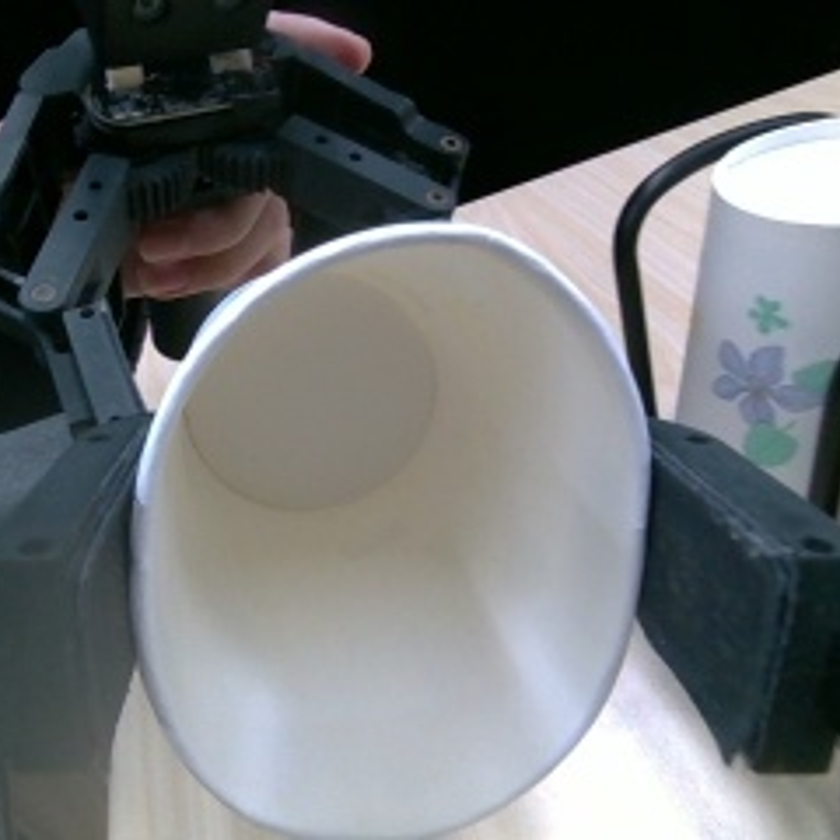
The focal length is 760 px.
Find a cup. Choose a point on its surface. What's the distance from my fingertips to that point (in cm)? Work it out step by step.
Where the fingertips would meet: pixel (383, 477), depth ≈ 11.2 cm
Cup: pixel (393, 481), depth ≈ 16.4 cm
Forward = object depth - fingertip depth = 16.4 - 11.2 = 5.2 cm
Right of the fingertips ≈ 0.6 cm
Down from the fingertips ≈ 0.5 cm
Total distance = sqrt(forward^2 + right^2 + down^2) = sqrt(5.2^2 + 0.6^2 + 0.5^2) = 5.3 cm
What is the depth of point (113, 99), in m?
0.183
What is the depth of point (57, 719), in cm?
6.7
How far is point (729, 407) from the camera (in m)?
0.181
